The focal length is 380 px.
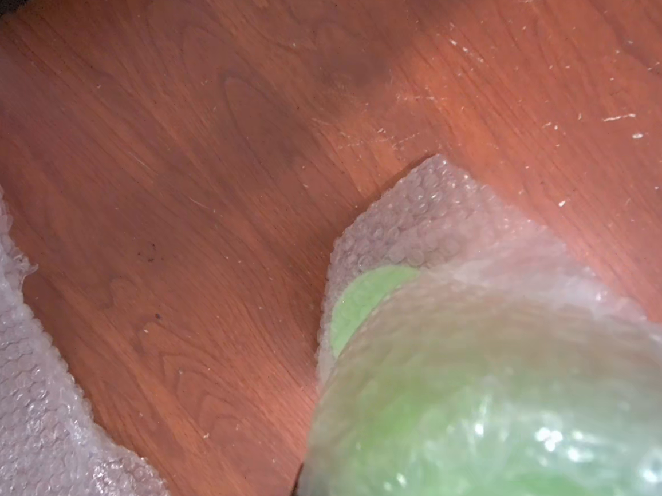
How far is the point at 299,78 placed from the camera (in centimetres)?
23.2

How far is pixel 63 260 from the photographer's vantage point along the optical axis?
24.2cm

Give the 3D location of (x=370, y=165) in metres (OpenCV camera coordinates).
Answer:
(0.024, -0.046, 0.234)

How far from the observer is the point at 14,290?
24.2cm

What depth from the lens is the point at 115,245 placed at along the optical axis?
0.241m

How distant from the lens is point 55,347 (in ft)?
0.803

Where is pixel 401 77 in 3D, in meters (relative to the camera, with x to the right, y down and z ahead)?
(0.042, -0.095, 0.230)

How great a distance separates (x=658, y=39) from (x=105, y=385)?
15.31 inches

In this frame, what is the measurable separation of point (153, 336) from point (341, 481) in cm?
18.9

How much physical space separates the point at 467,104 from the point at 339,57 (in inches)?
3.18

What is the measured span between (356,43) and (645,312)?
0.764 ft

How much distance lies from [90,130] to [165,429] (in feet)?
0.599

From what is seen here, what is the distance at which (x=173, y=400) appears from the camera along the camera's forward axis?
24.5 cm

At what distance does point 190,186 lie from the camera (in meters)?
0.238

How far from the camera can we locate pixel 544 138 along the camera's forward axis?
0.230 m

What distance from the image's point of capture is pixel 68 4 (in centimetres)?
23.3

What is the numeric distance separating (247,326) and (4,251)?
158 mm

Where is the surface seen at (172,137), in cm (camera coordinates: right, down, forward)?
(-9.7, -6.3, 23.6)
